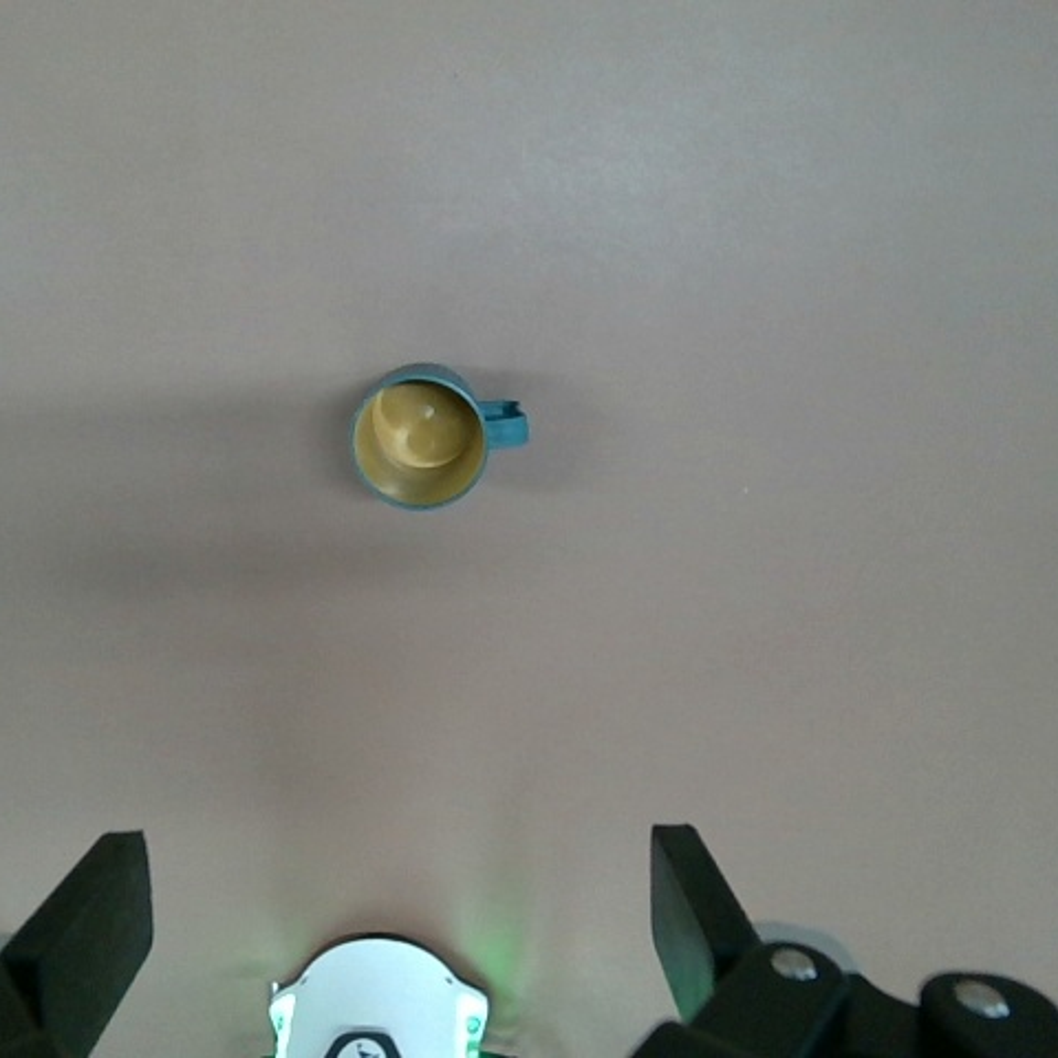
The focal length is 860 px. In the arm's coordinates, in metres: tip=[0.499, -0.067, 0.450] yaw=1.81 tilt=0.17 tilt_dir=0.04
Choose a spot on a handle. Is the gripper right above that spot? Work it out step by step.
Handle: at (508, 424)
Spot straight below the gripper: (456, 439)
Error right in the image: about 0.033 m
Error up in the image: about 0.021 m
Image right, in the arm's axes = (cos(yaw), sin(yaw)) = (cos(1.81), sin(1.81)) = (-0.237, 0.972)
Image up, in the arm's axes = (-sin(yaw), cos(yaw)) = (-0.972, -0.237)
Move = error right * image right + error up * image up = 0.033 * (-0.237, 0.972) + 0.021 * (-0.972, -0.237) = (-0.028, 0.027) m
Target = tip + move = (0.499, -0.067) + (-0.028, 0.027) = (0.471, -0.040) m
Distance to move = sqrt((-0.028)^2 + 0.027^2) = 0.039 m
Lined up (within 0.02 m)? 0.039 >= 0.02, so no
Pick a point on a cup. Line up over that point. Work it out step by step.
Cup: at (424, 435)
Spot straight below the gripper: (456, 439)
Error right in the image: about -0.023 m
Error up in the image: about 0.003 m
Image right, in the arm's axes = (cos(yaw), sin(yaw)) = (cos(1.81), sin(1.81)) = (-0.237, 0.972)
Image up, in the arm's axes = (-sin(yaw), cos(yaw)) = (-0.972, -0.237)
Move = error right * image right + error up * image up = -0.023 * (-0.237, 0.972) + 0.003 * (-0.972, -0.237) = (0.003, -0.023) m
Target = tip + move = (0.499, -0.067) + (0.003, -0.023) = (0.502, -0.090) m
Distance to move = sqrt(0.003^2 + (-0.023)^2) = 0.023 m
Lined up to begin with (within 0.02 m)? 0.023 >= 0.02, so no
